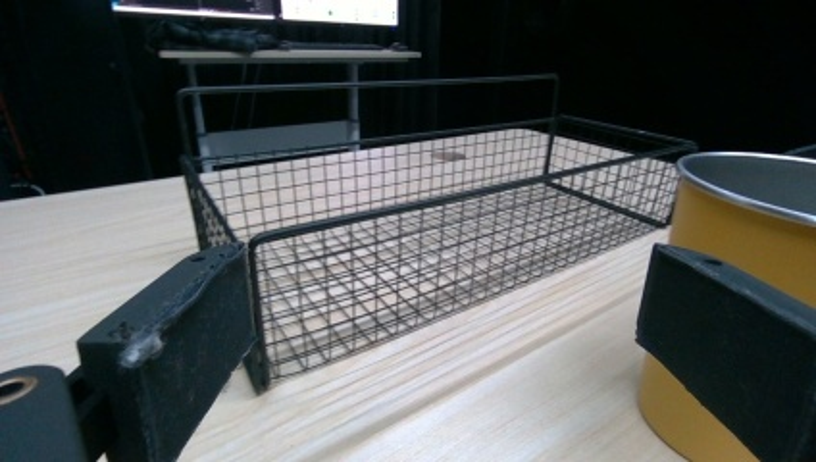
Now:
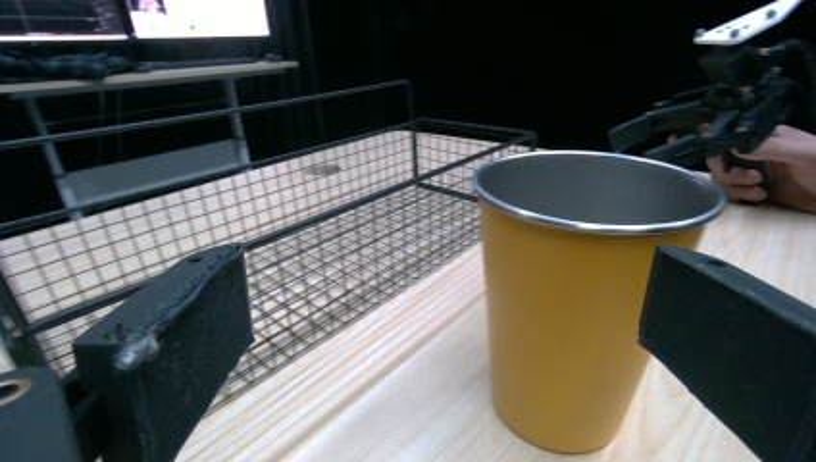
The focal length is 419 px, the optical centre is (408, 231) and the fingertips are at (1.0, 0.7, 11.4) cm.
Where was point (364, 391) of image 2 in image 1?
[500, 366]
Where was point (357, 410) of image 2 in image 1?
[493, 383]
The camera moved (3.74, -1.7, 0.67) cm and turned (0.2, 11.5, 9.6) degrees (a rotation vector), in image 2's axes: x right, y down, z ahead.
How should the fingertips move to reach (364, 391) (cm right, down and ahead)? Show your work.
Same point in image 1: (500, 366)
Lens distortion: small
With the camera's turn undone = (500, 366) rotated by (-0.2, -11.5, -9.6) degrees = (435, 354)
Parallax in x = 435 - 364 = 71 px
Pixels from centre = 435 - 408 = 27 px
Depth = (focal length * move right - pixels from centre * move ahead) / parallax = (419 * 3.74 - 27 * 0.67) / 71 = (1567.06 - 18.09) / 71 = 1548.97 / 71 = 21.8 cm
Right of the camera = (x - centre x) * depth / focal length = (364 - 408) * 21.8 / 419 = -2.3 cm
Down from the camera = (y - centre y) * depth / focal length = (391 - 231) * 21.8 / 419 = 8.3 cm
Offset = (right, down, depth) - fingertips = (-2.3, 8.3, 21.8) - (1.0, 0.7, 11.4) = (-3.3, 7.6, 10.4) cm
Would closing now pinch that exact spot? no
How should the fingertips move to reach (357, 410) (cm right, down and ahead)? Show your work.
Same point in image 1: (493, 383)
Lens distortion: small
With the camera's turn undone = (493, 383) rotated by (-0.2, -11.5, -9.6) degrees = (432, 372)
Parallax in x = 432 - 357 = 75 px
Pixels from centre = 432 - 408 = 24 px
Depth = (focal length * move right - pixels from centre * move ahead) / parallax = (419 * 3.74 - 24 * 0.67) / 75 = (1567.06 - 16.08) / 75 = 1550.98 / 75 = 20.7 cm
Right of the camera = (x - centre x) * depth / focal length = (357 - 408) * 20.7 / 419 = -2.5 cm
Down from the camera = (y - centre y) * depth / focal length = (410 - 231) * 20.7 / 419 = 8.8 cm
Offset = (right, down, depth) - fingertips = (-2.5, 8.8, 20.7) - (1.0, 0.7, 11.4) = (-3.5, 8.1, 9.3) cm
Would closing now pinch that exact spot? no
